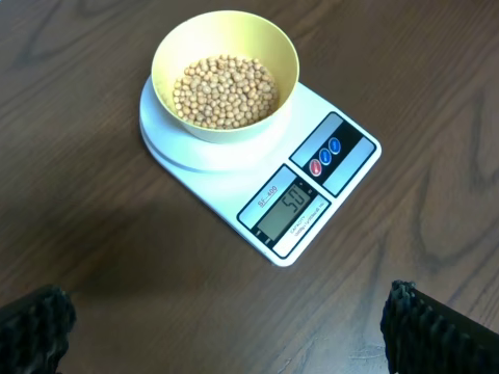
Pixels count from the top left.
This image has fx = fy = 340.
**Question:** how much do we translate the arm in the plane perpendicular to the gripper's axis to target the pale yellow bowl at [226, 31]
[inches]
**Answer:** 0.1 inches to the left, 2.5 inches up

**Question:** How much more must the gripper move forward for its fingers to be level with the pale yellow bowl? [inches]
**Answer:** 10.3 inches

**Question:** The gripper tips — how far from the scale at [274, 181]? [inches]
**Answer:** 8.4 inches

